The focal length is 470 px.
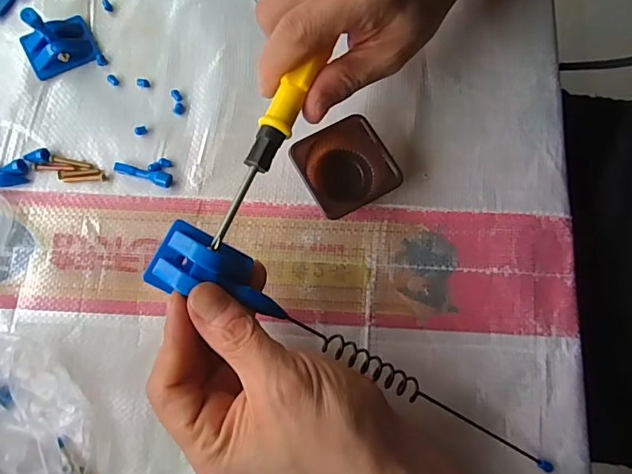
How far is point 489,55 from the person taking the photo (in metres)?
0.324

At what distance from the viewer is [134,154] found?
0.300 metres

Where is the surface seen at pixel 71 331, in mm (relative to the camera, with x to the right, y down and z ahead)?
(-149, 57, 282)

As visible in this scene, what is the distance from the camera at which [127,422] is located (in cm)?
27.4

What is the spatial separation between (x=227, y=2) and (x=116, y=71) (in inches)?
3.63

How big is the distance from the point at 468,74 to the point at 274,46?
16.2 centimetres

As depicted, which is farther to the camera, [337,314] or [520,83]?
[520,83]

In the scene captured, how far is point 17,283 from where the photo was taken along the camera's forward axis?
28.5cm

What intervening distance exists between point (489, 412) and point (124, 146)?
27.7 cm

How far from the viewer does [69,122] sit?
301 mm

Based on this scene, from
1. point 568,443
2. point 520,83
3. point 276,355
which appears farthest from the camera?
point 520,83

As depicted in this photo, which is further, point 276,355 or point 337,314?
point 337,314

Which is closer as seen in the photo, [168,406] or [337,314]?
[168,406]

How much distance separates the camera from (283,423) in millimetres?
202

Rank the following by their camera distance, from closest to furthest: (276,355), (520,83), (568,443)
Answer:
(276,355) < (568,443) < (520,83)

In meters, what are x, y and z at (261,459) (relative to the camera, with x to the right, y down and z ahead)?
(-0.024, 0.095, 0.206)

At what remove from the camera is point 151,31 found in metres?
0.318

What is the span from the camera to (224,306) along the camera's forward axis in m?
0.213

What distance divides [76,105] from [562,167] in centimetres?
32.5

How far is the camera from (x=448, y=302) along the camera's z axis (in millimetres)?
292

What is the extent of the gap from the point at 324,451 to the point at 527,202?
200 mm

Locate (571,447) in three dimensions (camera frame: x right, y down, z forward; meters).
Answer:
(0.146, 0.120, 0.282)
